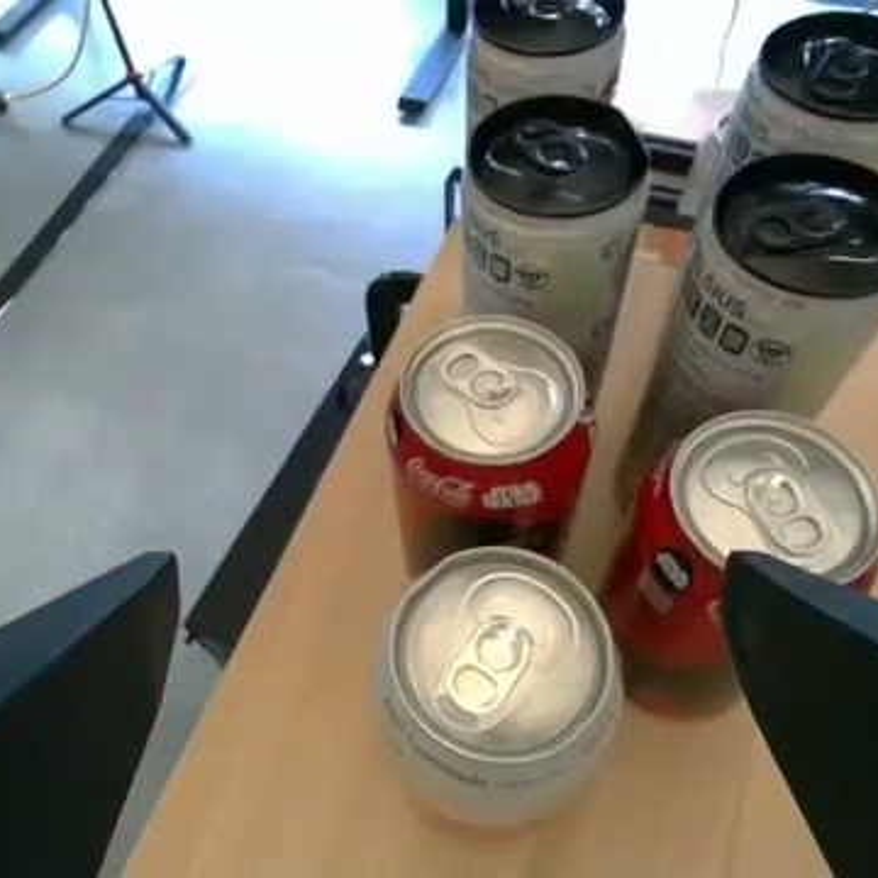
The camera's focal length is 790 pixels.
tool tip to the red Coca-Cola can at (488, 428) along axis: 11.8 cm.
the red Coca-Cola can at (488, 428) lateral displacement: Right by 2.4 cm.
